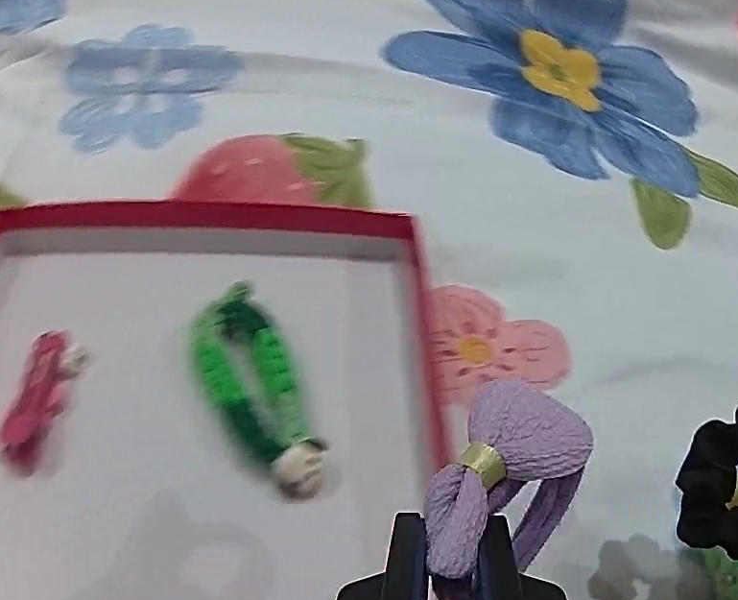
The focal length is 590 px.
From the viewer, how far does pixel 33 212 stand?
0.824 feet

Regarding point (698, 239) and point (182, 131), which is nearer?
point (182, 131)

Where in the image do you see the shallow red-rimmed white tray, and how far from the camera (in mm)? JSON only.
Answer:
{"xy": [413, 288], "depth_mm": 256}

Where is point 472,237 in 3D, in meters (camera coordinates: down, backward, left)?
(-0.033, -0.305, -0.053)

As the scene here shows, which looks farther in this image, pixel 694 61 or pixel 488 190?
pixel 694 61

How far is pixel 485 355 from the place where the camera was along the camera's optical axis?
0.854 feet

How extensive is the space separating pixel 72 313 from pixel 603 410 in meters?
0.243

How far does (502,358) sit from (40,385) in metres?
0.198

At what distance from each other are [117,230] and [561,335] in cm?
21.9

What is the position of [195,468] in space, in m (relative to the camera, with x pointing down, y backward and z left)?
(0.059, -0.205, 0.065)

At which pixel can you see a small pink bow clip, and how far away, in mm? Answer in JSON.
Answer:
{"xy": [38, 410], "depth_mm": 200}

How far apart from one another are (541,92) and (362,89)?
14.9 centimetres

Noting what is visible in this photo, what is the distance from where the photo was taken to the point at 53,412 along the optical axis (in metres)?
0.208

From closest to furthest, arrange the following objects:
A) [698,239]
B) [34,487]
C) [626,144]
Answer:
[34,487]
[698,239]
[626,144]

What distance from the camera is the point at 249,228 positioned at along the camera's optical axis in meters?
0.271

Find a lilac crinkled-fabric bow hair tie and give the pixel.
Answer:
[509, 468]

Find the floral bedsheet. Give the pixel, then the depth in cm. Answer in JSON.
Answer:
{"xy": [303, 69], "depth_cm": 35.8}

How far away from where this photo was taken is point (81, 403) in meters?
0.214

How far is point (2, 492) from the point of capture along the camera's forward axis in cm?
18.2

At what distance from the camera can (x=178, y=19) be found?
1.166 ft

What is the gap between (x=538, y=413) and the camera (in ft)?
0.427
